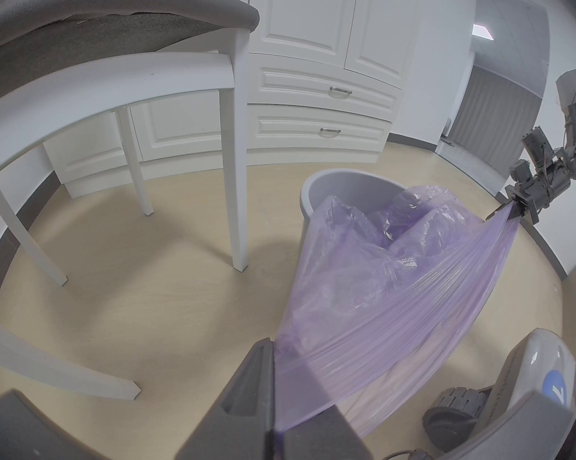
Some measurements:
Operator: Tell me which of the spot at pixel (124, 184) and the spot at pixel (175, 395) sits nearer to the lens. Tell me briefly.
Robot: I'd say the spot at pixel (175, 395).
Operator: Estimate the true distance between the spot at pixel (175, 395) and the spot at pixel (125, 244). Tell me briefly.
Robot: Around 41.4cm, point to point.
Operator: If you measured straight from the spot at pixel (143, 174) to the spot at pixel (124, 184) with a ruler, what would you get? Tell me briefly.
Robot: Close to 10.0cm.
